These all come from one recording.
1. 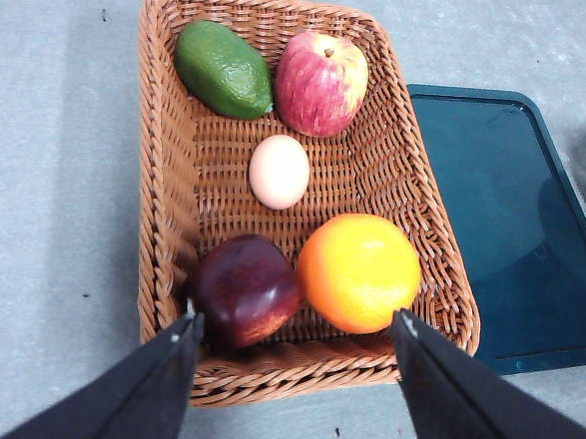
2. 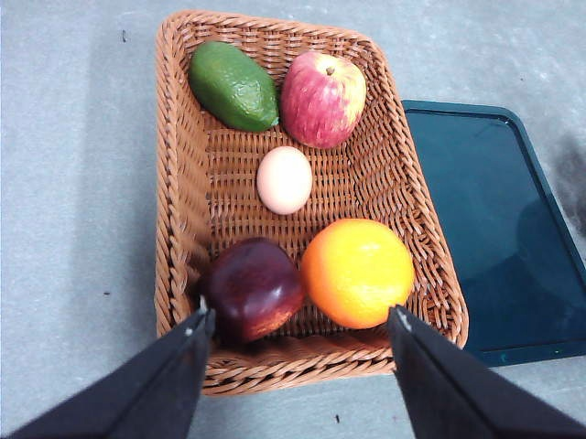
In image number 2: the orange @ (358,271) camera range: 265 millimeters
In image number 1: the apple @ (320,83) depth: 318 millimeters
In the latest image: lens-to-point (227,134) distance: 361 millimeters
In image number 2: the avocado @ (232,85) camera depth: 323 millimeters
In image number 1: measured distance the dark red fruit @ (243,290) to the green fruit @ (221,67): 168 millimeters
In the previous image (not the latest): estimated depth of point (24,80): 352 millimeters
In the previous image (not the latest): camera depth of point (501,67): 497 millimeters
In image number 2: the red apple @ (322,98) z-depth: 319 millimeters
